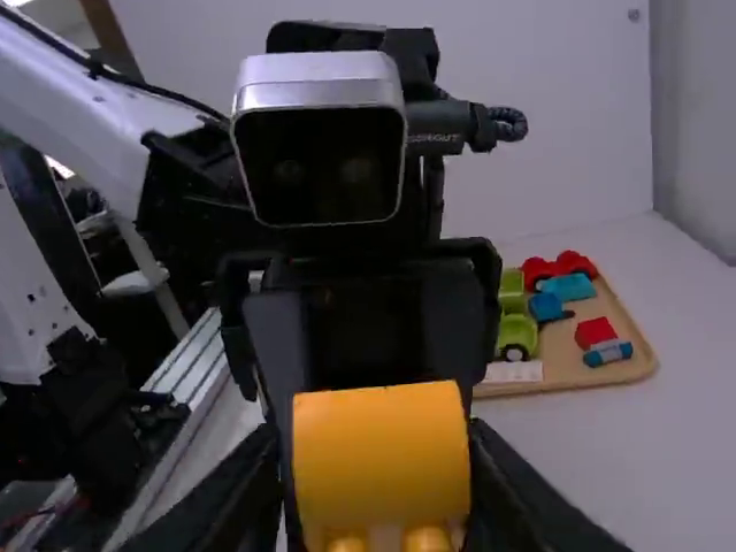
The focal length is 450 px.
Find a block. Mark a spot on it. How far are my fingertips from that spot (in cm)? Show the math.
Where the fingertips would meet: pixel (372, 446), depth ~ 9.5 cm
Block: pixel (382, 443), depth ~ 7.9 cm
Forward = object depth - fingertip depth = 7.9 - 9.5 = -1.6 cm
Right of the fingertips ~ 0.2 cm
Down from the fingertips ~ -0.6 cm
Distance = sqrt(forward**2 + right**2 + down**2) = sqrt((-1.6)**2 + 0.2**2 + (-0.6)**2) = 1.7 cm
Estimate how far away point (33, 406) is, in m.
0.361
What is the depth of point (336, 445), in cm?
7.9
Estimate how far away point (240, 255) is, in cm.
15.9
